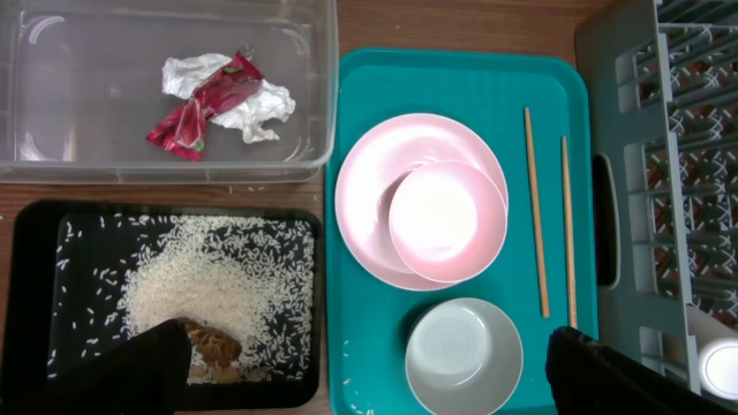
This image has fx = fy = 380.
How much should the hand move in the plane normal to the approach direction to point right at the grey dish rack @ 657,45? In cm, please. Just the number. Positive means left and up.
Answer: -27.5, 5.6
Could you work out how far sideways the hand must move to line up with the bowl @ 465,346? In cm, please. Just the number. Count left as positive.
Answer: -10.4
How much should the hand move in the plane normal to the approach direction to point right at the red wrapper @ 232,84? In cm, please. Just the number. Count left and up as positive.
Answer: 12.0, 2.6
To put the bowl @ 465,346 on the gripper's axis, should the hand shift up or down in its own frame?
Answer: down
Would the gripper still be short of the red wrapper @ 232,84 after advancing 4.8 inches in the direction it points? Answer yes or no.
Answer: yes
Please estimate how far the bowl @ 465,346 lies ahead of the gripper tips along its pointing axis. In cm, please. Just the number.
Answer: 23.0
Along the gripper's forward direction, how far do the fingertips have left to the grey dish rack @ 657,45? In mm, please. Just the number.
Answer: 317
